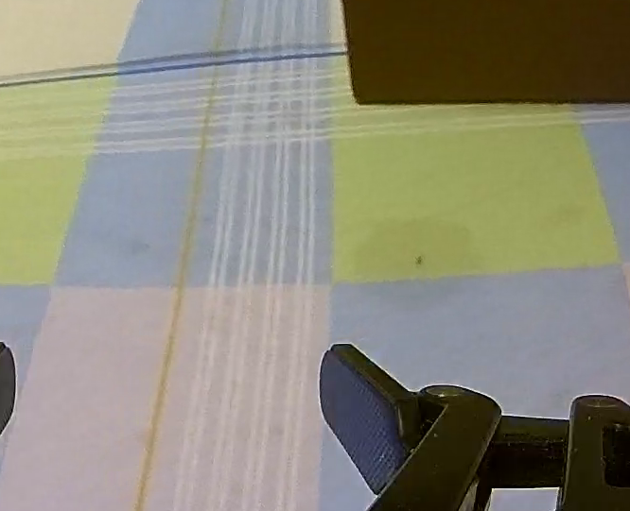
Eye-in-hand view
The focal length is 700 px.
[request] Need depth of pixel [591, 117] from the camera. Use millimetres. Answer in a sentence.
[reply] Seen from the camera, pixel [591, 117] lies at a depth of 397 millimetres.
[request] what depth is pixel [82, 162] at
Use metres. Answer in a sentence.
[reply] The z-distance from the camera to pixel [82, 162] is 0.417 metres.
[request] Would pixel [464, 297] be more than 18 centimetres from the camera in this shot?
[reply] yes
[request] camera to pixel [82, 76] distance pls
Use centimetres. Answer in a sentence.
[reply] The distance from the camera to pixel [82, 76] is 46.4 centimetres.
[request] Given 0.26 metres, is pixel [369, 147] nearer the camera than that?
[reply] no
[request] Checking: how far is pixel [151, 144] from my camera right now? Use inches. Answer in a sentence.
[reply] The range from the camera to pixel [151, 144] is 16.6 inches.
